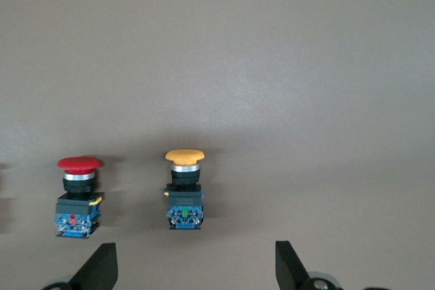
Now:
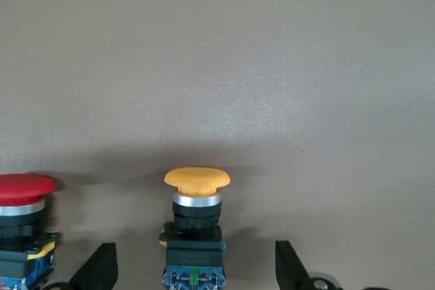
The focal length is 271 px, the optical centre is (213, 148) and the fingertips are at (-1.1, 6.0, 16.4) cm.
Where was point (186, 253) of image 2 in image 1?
[179, 199]
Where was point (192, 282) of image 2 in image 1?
[184, 215]
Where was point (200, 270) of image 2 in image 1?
[188, 208]
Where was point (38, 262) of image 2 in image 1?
[93, 208]
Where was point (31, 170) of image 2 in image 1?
[83, 154]
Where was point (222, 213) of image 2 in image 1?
[201, 176]
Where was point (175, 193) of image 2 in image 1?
[172, 164]
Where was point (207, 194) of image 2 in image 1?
[190, 164]
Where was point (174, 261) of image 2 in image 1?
[173, 203]
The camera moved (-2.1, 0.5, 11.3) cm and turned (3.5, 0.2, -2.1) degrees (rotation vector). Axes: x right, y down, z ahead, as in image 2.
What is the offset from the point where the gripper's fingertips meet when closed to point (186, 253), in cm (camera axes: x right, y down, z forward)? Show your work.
Match in image 1: (179, 199)
Lens distortion: small
Corrected for the turn = (179, 199) rotated by (-3.5, -0.2, 2.1) degrees = (175, 215)
Parallax in y = 215 - 253 = -38 px
Pixels from centre = 215 - 148 = 67 px
Depth = (focal length * move down - pixels from centre * move ahead) / parallax = (271 * 0.5 - 67 * 11.3) / (-38) = (135.5 - 757.1) / (-38) = -621.6 / (-38) = 16.4 cm
Right of the camera = (x - centre x) * depth / focal length = (186 - 213) * 16.4 / 271 = -1.6 cm
Down from the camera = (y - centre y) * depth / focal length = (253 - 148) * 16.4 / 271 = 6.4 cm
From the fingertips = (right, down, depth) - fingertips = (-1.6, 6.4, 16.4) - (-1.1, 6.0, 16.4) = (-0.5, 0.4, 0.0) cm
Between the fingers? yes
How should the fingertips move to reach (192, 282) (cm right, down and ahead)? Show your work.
Match in image 1: (184, 215)
Lens distortion: small
Corrected for the turn = (184, 215) rotated by (-3.5, -0.2, 2.1) degrees = (180, 232)
Parallax in y = 232 - 282 = -50 px
Pixels from centre = 232 - 148 = 84 px
Depth = (focal length * move down - pixels from centre * move ahead) / parallax = (271 * 0.5 - 84 * 11.3) / (-50) = (135.5 - 949.2) / (-50) = -813.7 / (-50) = 16.3 cm
Right of the camera = (x - centre x) * depth / focal length = (192 - 213) * 16.3 / 271 = -1.3 cm
Down from the camera = (y - centre y) * depth / focal length = (282 - 148) * 16.3 / 271 = 8.1 cm
From the fingertips = (right, down, depth) - fingertips = (-1.3, 8.1, 16.3) - (-1.1, 6.0, 16.4) = (-0.2, 2.1, -0.1) cm
Between the fingers? no
